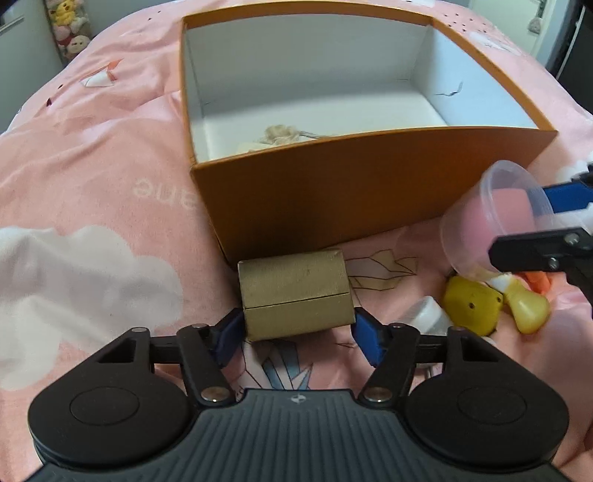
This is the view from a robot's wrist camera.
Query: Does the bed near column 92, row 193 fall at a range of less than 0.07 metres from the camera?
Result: No.
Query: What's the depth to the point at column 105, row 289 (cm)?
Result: 11.5 centimetres.
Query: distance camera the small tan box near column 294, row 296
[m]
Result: 0.137 metres.
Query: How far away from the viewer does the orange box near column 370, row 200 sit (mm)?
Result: 162 millimetres.
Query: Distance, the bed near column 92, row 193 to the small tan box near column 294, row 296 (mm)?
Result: 145 millimetres.
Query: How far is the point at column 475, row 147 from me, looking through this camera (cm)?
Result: 13.8 centimetres.
